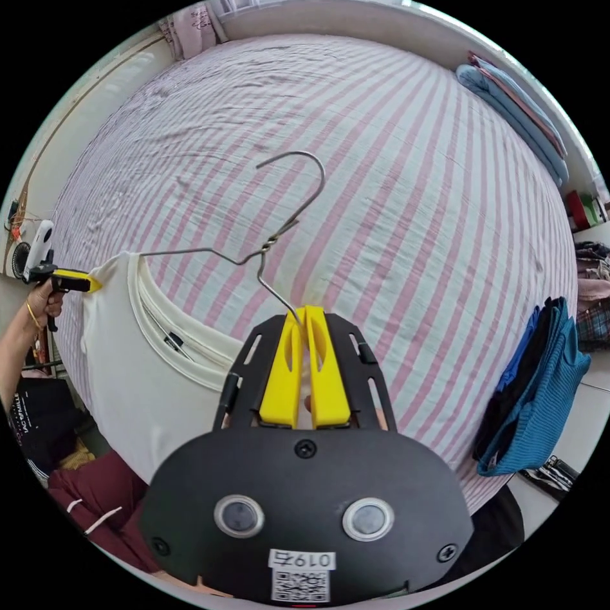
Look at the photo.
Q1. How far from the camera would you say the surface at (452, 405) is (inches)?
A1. It's about 6.0 in away.

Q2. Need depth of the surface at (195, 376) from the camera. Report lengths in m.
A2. Close to 0.180 m.

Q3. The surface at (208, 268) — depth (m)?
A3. It's 0.182 m away.

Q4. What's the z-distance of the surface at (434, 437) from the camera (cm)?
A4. Roughly 15.2 cm.

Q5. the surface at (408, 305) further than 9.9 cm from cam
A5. Yes

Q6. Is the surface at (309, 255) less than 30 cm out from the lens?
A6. Yes

